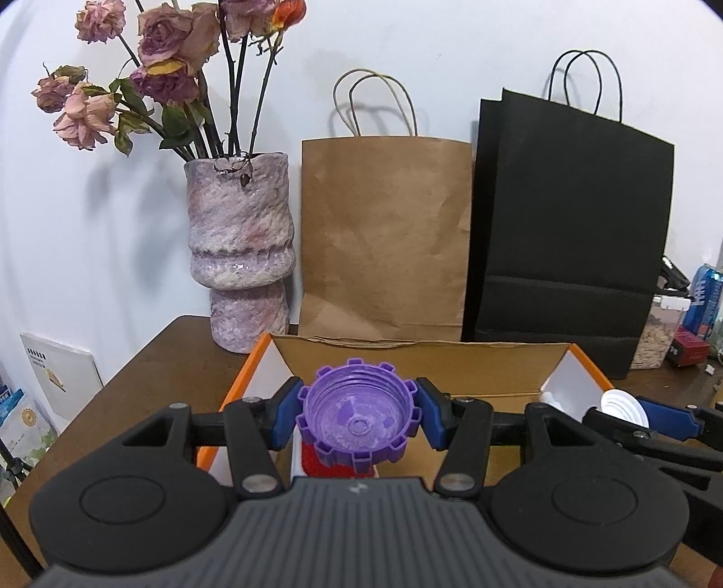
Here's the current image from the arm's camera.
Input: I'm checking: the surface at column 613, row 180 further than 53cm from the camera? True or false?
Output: False.
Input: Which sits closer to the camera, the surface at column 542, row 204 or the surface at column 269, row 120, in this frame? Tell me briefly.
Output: The surface at column 542, row 204, by the look of it.
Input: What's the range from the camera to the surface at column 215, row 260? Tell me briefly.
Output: Close to 35.4cm.
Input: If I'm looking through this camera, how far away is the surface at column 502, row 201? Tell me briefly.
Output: It's about 31.6cm away.
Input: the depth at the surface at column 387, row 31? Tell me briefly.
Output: It's roughly 33.9cm from the lens.
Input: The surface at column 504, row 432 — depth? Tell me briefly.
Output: Its depth is about 9.6cm.
